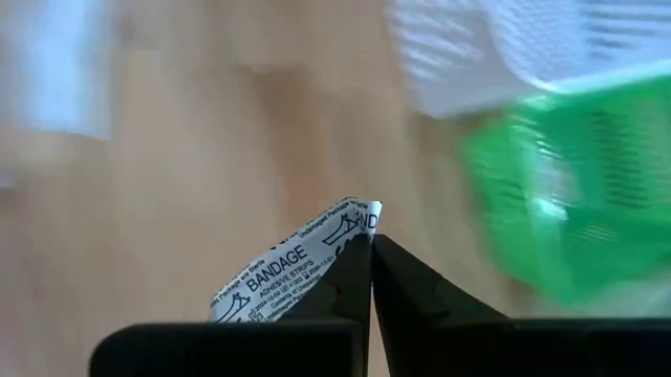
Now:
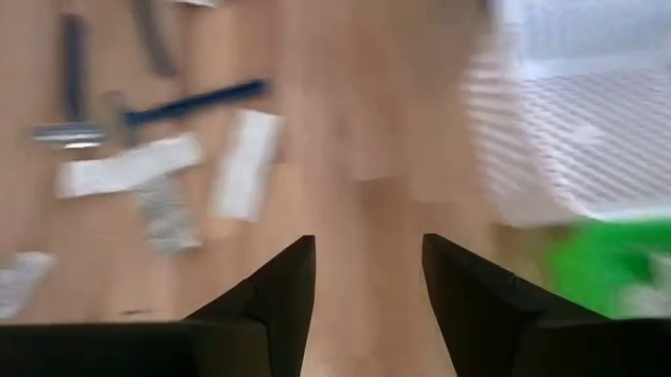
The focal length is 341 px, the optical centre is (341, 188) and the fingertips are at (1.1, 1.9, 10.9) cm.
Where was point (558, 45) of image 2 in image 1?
out of view
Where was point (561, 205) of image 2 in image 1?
[514, 73]
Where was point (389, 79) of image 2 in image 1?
out of view
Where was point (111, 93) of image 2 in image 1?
out of view
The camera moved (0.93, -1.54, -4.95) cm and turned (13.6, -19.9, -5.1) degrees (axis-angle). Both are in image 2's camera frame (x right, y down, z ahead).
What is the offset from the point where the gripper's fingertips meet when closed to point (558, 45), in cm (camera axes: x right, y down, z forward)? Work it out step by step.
Match in image 1: out of view, so can't triangulate
Depth by eye ≈ 25.4 cm
Right of the camera ≈ 16.4 cm
Down from the camera ≈ -10.8 cm
Offset = (right, down, depth) - fingertips = (16.4, -10.8, 25.4) - (1.1, 1.9, 10.9) = (15.3, -12.7, 14.5) cm
Between the fingers? no
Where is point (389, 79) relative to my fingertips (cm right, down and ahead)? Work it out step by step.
Match in image 1: out of view, so can't triangulate
Depth by eye ≈ 27.4 cm
Right of the camera = (x - centre x) × depth / focal length = (389 - 341) × 27.4 / 341 = 3.9 cm
Down from the camera = (y - centre y) × depth / focal length = (79 - 188) × 27.4 / 341 = -8.8 cm
Offset = (right, down, depth) - fingertips = (3.9, -8.8, 27.4) - (1.1, 1.9, 10.9) = (2.8, -10.7, 16.5) cm
Between the fingers? no
